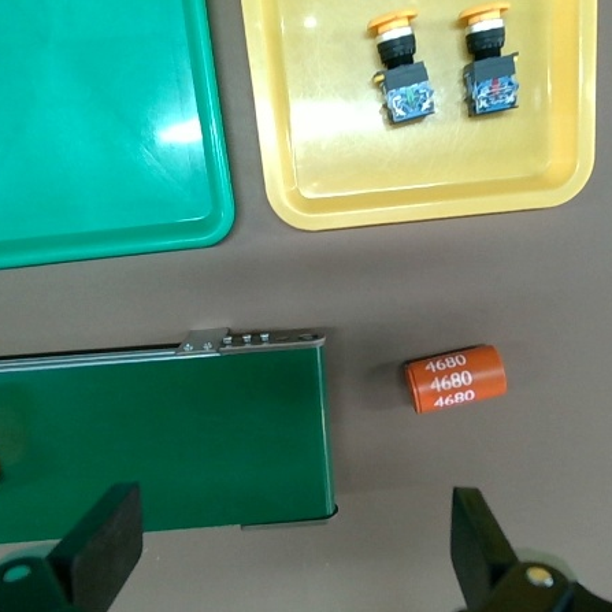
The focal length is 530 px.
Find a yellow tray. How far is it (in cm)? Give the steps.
Pixel: (342, 169)
Edge pixels: (256, 103), (593, 103)
Apparent size = 593 - 256 = 337 px
Real size ≈ 26.5 cm
Distance = focal length × real size / apparent size = 530 × 26.5 / 337 = 41.7 cm
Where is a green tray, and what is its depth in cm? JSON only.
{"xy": [60, 130], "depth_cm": 42.6}
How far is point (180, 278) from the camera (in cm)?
45.7
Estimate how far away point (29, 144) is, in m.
0.43
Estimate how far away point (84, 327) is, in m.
0.46
